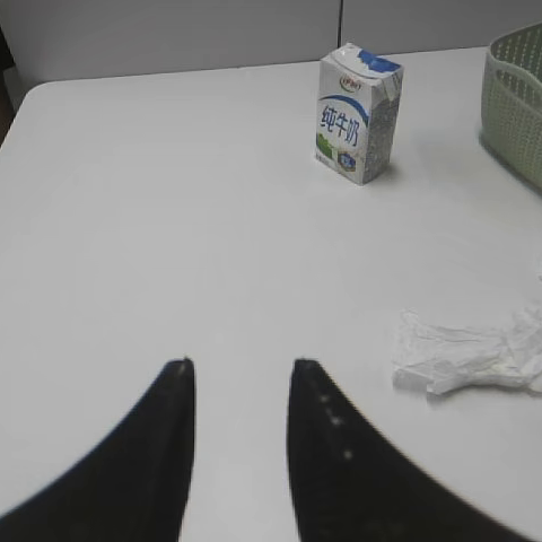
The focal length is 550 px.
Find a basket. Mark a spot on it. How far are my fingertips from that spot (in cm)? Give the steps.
Where the fingertips would meet: pixel (241, 404), depth ≈ 12.0 cm
Basket: pixel (541, 107), depth ≈ 44.5 cm
Ahead = object depth - fingertip depth = 44.5 - 12.0 = 32.5 cm
Right of the fingertips ≈ 24.4 cm
Down from the fingertips ≈ -14.9 cm
Straight-line distance = sqrt(ahead^2 + right^2 + down^2) = sqrt(32.5^2 + 24.4^2 + (-14.9)^2) = 43.3 cm
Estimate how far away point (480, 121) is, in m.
0.568
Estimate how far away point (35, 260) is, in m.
0.493
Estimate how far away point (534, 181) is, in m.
0.482
